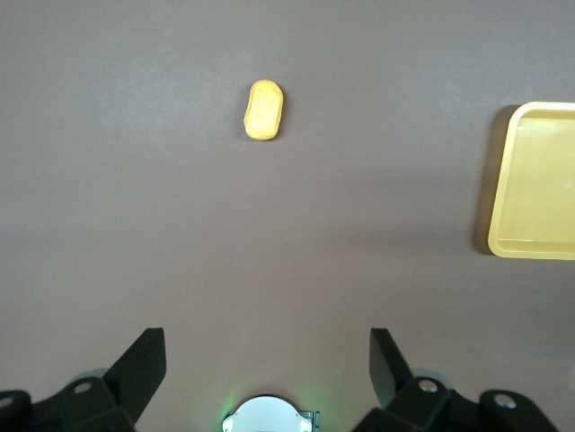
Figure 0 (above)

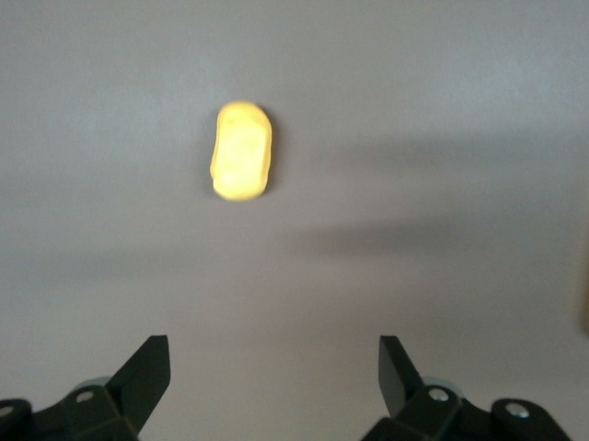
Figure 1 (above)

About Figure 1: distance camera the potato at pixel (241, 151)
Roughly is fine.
0.32 m
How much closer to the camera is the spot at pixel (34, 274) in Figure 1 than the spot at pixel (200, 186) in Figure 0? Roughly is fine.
0.22 m
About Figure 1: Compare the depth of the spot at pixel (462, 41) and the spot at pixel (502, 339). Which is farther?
the spot at pixel (502, 339)
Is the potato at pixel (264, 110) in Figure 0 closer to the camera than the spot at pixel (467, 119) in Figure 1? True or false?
false
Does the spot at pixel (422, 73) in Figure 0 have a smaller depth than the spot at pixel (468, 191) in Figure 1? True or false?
false
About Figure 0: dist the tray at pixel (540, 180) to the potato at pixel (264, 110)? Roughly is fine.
0.49 m
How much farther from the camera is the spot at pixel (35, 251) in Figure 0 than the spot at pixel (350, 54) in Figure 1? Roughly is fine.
0.32 m
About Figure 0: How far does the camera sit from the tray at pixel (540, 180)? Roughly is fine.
0.60 m
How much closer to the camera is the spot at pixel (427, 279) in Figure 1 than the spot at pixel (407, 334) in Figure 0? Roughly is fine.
0.28 m
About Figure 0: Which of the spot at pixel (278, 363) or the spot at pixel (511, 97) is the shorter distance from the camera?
the spot at pixel (511, 97)
